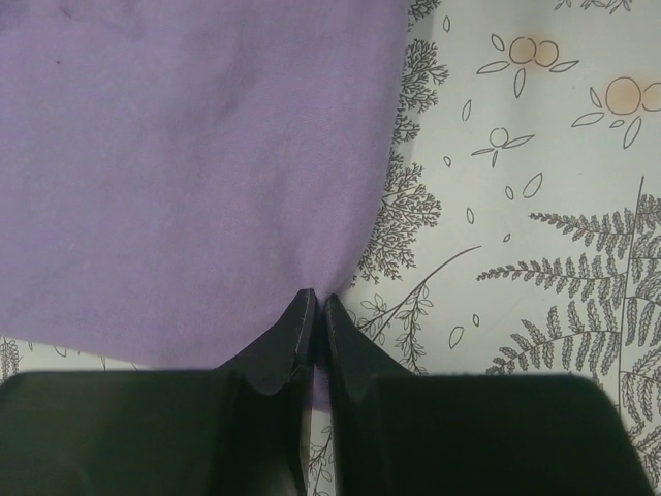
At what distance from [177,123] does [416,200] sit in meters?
0.098

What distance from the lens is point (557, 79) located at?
14.0 centimetres

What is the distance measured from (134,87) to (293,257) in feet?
0.315

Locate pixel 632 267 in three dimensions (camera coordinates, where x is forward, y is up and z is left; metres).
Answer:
(0.135, -0.005, -0.104)

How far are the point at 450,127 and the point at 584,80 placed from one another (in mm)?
47

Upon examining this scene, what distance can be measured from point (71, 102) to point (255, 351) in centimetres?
14.7

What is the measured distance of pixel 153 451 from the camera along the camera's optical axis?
0.097 ft

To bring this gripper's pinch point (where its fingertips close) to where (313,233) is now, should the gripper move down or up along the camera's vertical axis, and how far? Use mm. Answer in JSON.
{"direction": "up", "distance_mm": 25}

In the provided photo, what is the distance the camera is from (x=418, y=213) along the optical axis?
0.148 meters

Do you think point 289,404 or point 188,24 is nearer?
point 289,404

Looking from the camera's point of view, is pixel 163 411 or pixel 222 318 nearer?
pixel 163 411

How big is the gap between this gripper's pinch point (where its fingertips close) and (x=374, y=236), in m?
0.032

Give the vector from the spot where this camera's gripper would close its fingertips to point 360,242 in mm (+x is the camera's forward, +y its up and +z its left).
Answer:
(0, 21, -16)

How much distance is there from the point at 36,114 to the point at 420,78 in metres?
0.159

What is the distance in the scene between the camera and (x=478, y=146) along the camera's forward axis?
0.145 meters

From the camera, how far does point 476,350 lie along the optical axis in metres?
0.144

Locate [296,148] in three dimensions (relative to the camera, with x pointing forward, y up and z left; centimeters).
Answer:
(15.2, 3.9, 1.0)

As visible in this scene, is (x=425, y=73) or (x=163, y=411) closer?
(x=163, y=411)

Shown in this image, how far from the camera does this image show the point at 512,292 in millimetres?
142

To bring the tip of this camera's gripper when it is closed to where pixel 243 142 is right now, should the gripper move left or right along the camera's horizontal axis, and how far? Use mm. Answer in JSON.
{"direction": "left", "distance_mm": 29}

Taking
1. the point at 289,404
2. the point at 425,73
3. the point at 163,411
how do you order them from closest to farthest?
1. the point at 163,411
2. the point at 289,404
3. the point at 425,73

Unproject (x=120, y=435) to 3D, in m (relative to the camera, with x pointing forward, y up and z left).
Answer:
(0.030, -0.014, 0.015)

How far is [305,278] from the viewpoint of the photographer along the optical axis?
152 mm

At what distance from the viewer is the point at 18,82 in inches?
6.70

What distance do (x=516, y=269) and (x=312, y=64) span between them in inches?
4.15

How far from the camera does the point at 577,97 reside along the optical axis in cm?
13.8

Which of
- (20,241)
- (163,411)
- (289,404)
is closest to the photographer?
(163,411)
